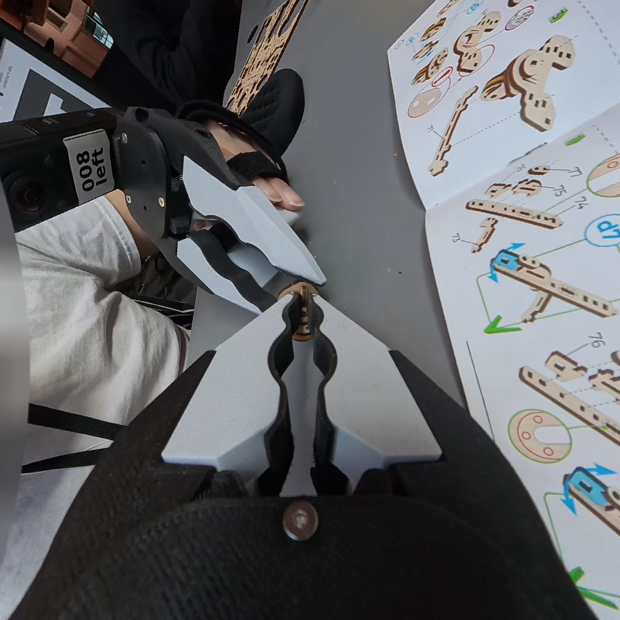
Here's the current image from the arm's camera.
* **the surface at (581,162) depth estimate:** 0.10 meters
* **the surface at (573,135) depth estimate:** 0.11 meters
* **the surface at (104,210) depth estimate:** 0.35 meters
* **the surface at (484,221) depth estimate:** 0.12 meters
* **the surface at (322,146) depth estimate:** 0.24 meters
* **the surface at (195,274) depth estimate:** 0.20 meters
